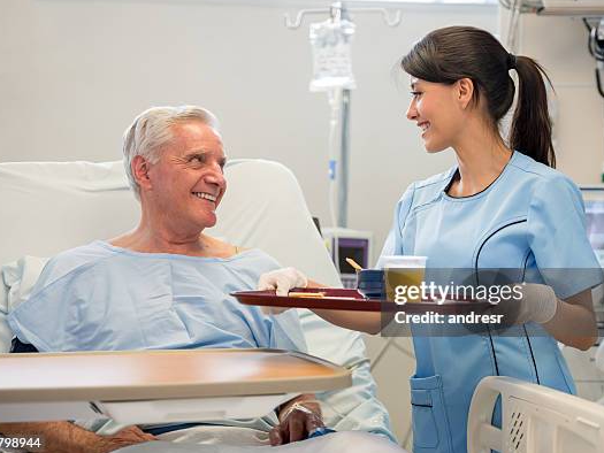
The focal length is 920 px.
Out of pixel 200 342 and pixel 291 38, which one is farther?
pixel 291 38

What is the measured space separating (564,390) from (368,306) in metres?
0.59

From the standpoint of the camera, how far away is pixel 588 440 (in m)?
1.36

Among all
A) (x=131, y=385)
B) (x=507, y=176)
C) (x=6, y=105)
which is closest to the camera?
(x=131, y=385)

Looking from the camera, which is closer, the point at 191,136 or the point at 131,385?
the point at 131,385

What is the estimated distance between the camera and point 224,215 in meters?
2.57

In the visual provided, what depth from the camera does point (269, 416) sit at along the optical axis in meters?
2.01

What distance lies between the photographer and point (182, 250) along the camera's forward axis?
223 cm

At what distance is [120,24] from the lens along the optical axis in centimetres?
343

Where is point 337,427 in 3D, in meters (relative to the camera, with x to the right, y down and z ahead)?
(0.08, 0.45, 2.08)

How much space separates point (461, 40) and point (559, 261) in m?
0.52

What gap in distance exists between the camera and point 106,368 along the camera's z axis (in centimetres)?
148

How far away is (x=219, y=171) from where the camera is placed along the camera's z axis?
224 cm

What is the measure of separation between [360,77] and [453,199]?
159 centimetres

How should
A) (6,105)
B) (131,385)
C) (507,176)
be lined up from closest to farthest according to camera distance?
(131,385)
(507,176)
(6,105)

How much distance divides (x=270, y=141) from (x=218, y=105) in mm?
242

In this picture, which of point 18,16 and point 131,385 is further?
point 18,16

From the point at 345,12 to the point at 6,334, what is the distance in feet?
5.16

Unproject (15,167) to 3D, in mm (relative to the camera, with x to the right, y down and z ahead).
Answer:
(-790, -164, 2552)

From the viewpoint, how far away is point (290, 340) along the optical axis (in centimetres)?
208

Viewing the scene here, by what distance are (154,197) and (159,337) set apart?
1.28 ft

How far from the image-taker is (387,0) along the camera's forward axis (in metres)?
3.57

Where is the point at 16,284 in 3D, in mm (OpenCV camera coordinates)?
(-689, 140, 2235)
